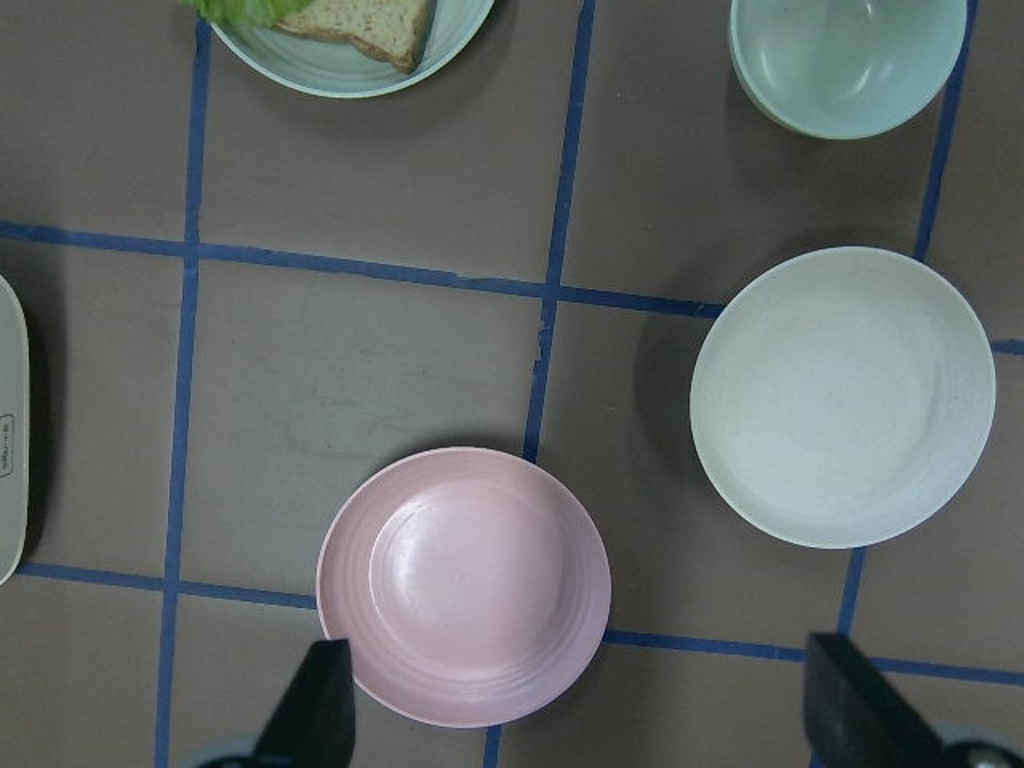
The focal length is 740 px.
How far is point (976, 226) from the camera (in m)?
0.498
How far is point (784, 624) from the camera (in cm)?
54.0
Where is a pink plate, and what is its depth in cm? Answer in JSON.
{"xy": [464, 583], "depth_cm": 53.3}
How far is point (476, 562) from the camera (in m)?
0.531
